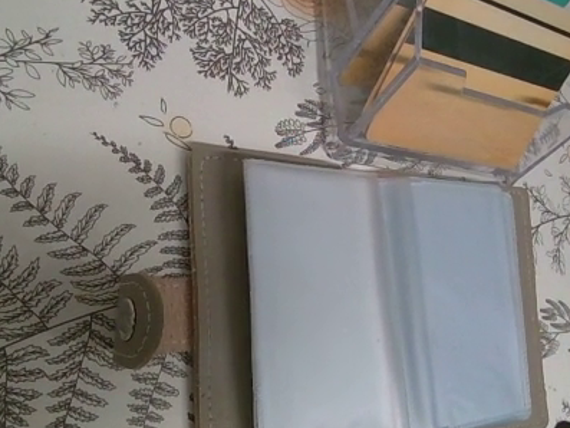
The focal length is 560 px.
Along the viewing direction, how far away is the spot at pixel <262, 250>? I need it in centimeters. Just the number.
17.2

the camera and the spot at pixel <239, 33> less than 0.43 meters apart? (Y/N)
Y

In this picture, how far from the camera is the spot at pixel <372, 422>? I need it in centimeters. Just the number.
18.1

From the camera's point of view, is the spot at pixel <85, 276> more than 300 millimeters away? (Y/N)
N

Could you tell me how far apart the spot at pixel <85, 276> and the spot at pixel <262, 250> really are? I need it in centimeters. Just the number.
5.3

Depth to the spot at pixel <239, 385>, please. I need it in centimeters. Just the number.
16.3

